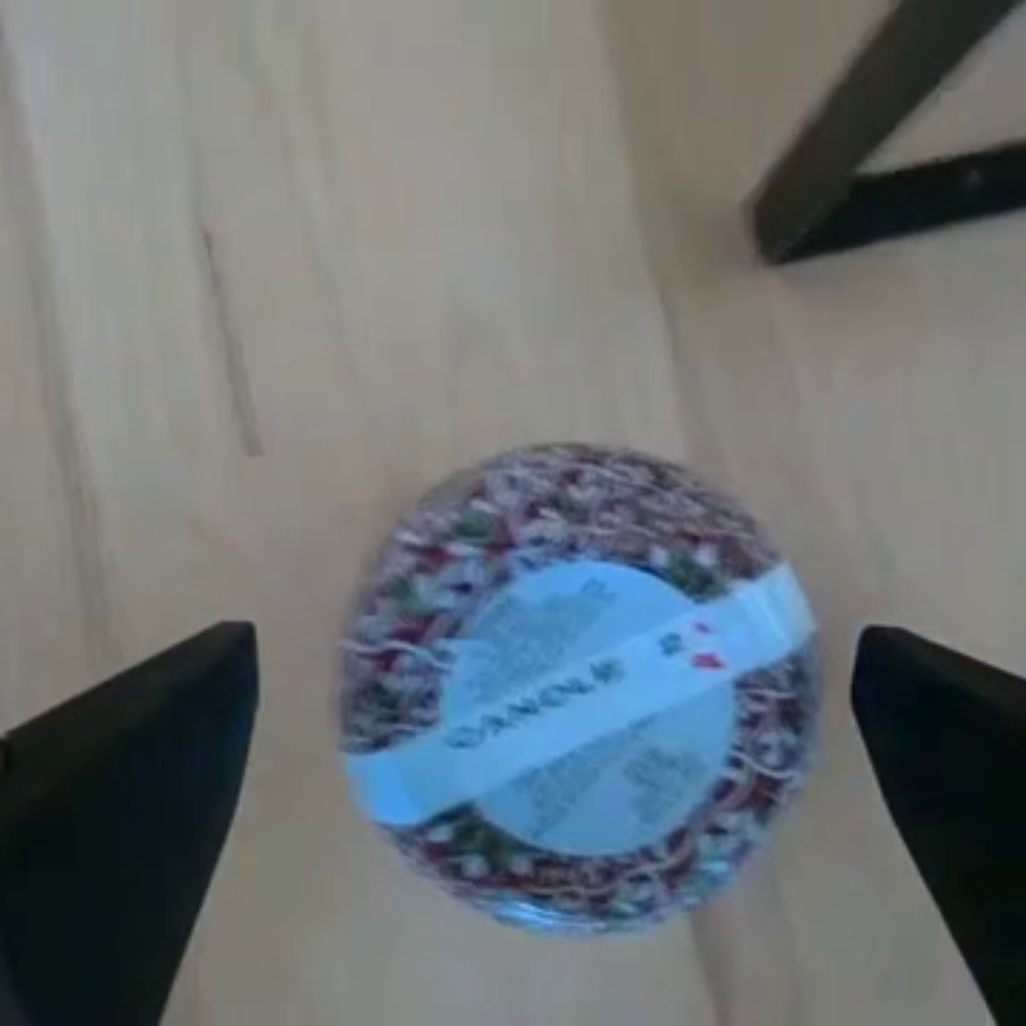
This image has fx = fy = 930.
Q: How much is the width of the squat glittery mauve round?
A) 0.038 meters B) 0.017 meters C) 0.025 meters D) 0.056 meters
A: D
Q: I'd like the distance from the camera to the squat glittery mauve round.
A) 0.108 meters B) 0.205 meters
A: A
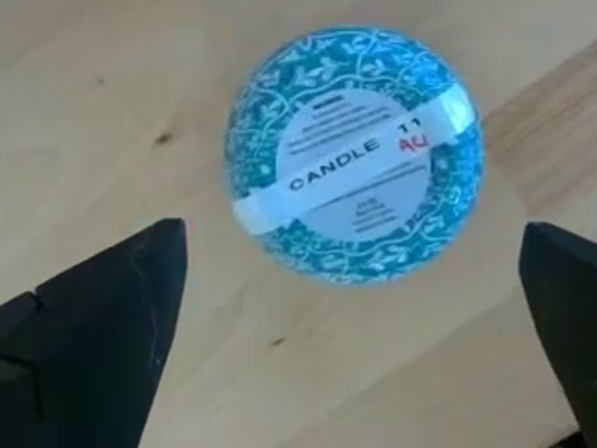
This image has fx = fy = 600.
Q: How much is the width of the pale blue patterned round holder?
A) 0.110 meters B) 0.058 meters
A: B
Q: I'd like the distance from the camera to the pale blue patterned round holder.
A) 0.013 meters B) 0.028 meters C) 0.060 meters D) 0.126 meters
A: D
